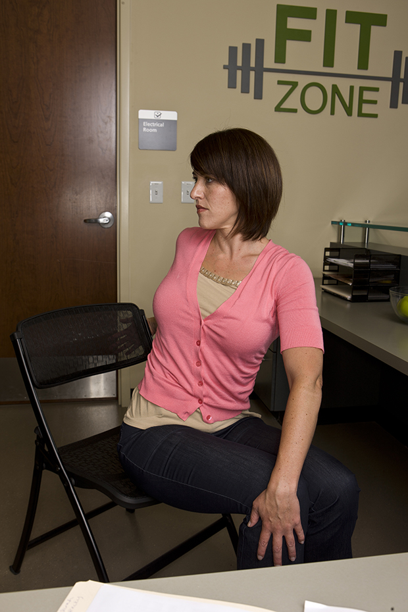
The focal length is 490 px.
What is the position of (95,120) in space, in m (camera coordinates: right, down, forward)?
(-0.61, -1.03, 2.73)

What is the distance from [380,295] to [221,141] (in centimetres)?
130

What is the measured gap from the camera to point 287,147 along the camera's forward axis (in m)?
2.86

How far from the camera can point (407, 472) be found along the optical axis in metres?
2.28

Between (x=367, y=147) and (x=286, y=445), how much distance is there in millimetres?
2350

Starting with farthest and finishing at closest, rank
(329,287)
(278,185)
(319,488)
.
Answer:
(329,287), (278,185), (319,488)

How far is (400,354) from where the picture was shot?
1.48m

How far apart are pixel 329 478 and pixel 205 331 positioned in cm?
47

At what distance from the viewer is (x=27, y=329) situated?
54.9 inches

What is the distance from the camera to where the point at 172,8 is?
8.54 feet

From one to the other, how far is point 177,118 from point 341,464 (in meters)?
2.14

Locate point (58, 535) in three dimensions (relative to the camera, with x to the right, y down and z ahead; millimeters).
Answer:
(-525, 827, 1772)

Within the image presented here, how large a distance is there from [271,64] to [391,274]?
136 centimetres

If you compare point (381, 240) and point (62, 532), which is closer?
point (62, 532)

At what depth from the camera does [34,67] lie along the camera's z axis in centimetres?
264

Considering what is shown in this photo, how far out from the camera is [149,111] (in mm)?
2678

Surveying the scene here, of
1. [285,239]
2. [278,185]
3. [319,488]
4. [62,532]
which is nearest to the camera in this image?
[319,488]

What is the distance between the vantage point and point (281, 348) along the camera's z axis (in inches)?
48.9

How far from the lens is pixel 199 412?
1324mm

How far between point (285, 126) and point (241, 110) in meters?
0.28

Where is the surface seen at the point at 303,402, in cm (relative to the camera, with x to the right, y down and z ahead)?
(23, 23, 115)

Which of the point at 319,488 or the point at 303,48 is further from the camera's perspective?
the point at 303,48
